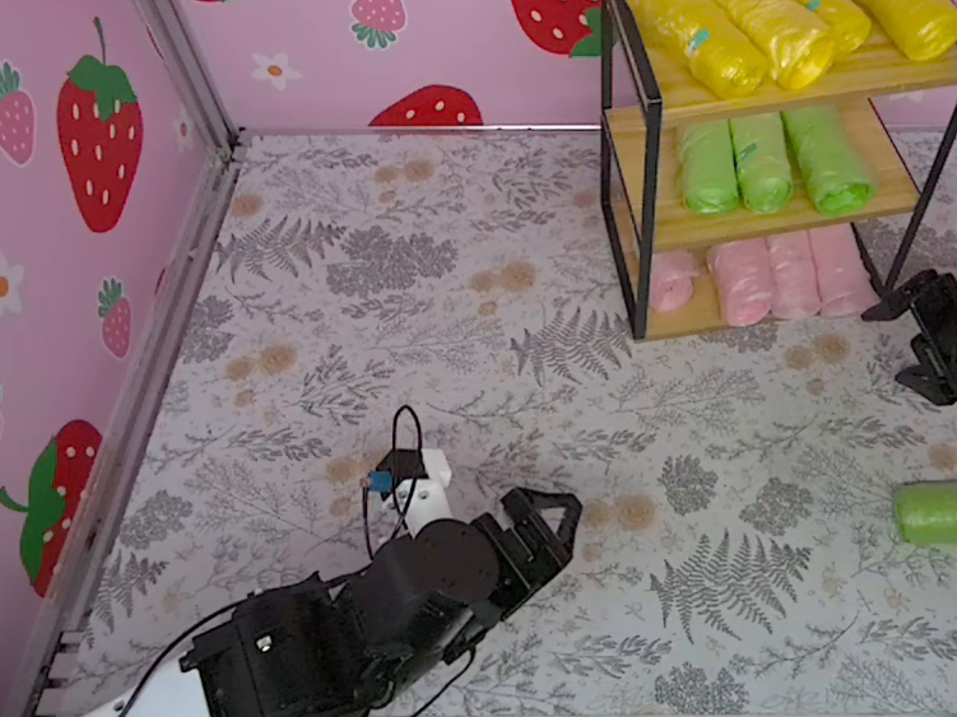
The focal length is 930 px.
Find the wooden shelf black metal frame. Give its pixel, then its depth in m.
(777, 208), 0.914 m
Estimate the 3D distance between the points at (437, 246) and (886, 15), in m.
0.58
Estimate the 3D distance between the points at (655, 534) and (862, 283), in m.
0.36
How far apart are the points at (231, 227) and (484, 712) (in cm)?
64.7
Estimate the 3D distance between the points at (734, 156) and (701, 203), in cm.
6.7
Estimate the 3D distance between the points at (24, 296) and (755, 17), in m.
0.71
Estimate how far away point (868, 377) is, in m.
1.01
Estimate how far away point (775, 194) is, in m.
0.90
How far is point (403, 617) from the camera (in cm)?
54.0
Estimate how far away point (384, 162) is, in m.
1.21
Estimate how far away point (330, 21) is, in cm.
114.5
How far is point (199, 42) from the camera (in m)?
1.15
